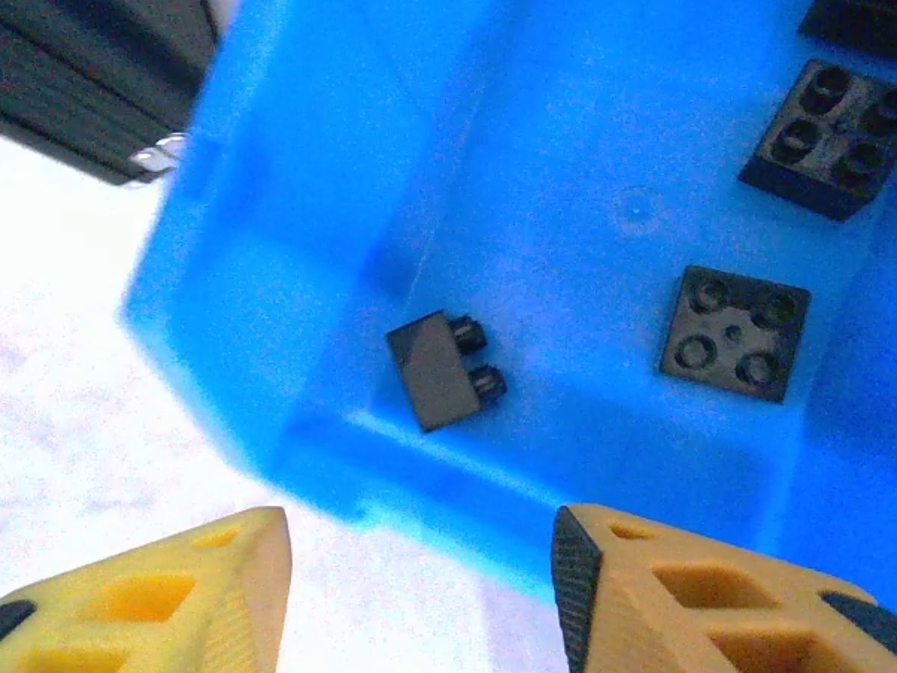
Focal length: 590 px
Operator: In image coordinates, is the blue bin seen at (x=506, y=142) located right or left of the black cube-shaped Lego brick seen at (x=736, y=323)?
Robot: left
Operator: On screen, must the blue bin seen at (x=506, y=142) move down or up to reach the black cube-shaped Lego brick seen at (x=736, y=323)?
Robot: down
